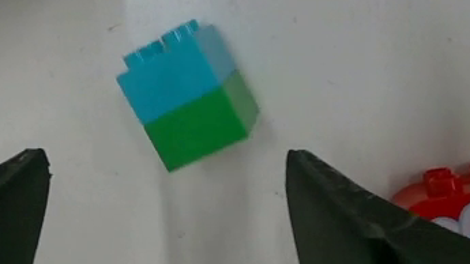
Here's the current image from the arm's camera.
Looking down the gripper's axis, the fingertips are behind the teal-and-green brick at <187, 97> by 0.031 m.
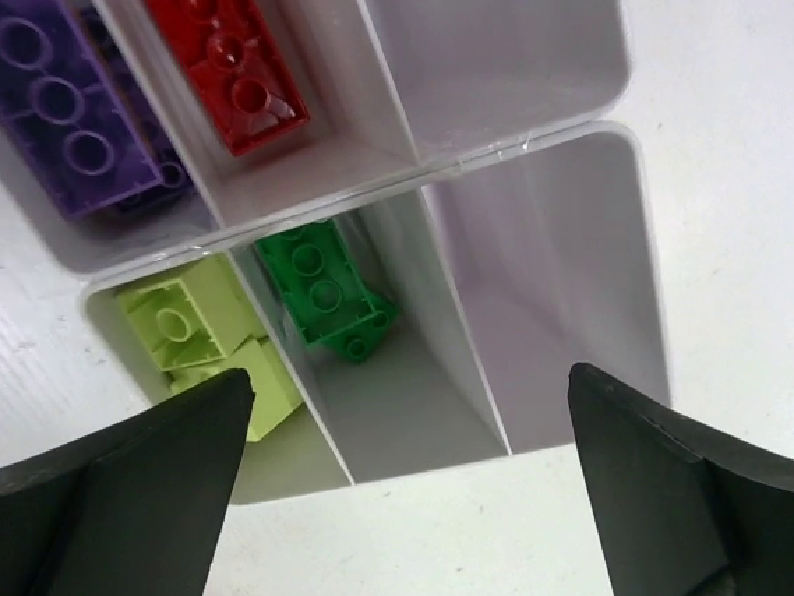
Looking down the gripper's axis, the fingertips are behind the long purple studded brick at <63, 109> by 0.069 m.
